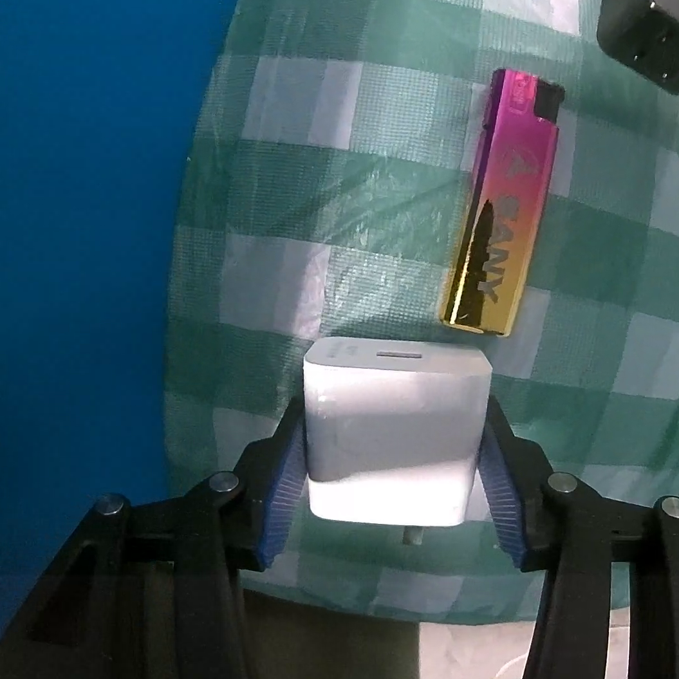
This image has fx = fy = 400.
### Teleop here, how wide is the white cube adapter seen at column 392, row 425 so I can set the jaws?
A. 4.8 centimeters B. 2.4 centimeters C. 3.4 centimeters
A

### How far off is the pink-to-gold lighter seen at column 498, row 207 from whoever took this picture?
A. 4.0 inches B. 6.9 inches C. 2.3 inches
A

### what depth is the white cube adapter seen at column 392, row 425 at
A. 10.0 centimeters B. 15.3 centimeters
A

